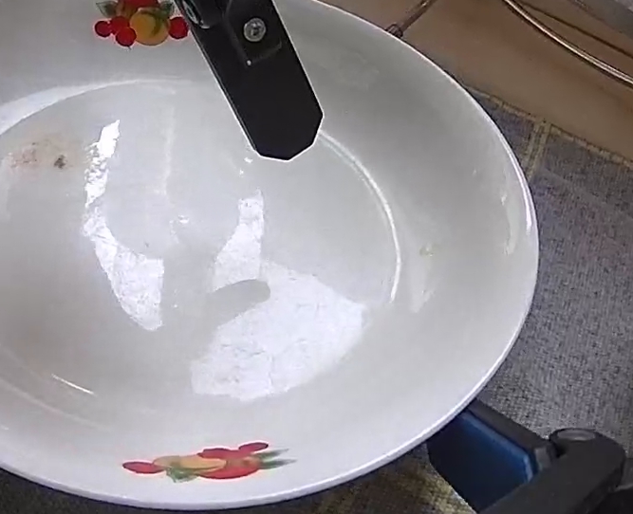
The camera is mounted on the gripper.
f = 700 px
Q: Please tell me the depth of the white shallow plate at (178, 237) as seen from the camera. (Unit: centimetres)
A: 17.0cm
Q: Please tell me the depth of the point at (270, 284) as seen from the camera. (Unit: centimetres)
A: 16.5cm
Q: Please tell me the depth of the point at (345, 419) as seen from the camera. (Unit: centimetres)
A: 13.1cm
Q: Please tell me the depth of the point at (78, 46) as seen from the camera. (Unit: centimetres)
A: 18.5cm
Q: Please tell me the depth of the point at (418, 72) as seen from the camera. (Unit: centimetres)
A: 18.1cm
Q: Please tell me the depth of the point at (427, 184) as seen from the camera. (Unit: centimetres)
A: 17.5cm
